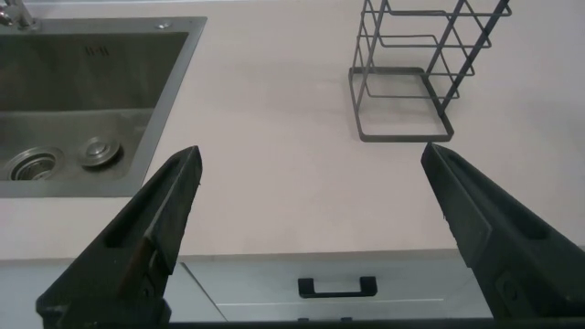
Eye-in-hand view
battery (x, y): not in frame
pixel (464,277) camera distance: 0.41 m
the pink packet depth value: not found
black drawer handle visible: yes
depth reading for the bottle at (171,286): not in this picture
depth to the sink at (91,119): 0.69 m
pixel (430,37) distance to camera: 0.58 m
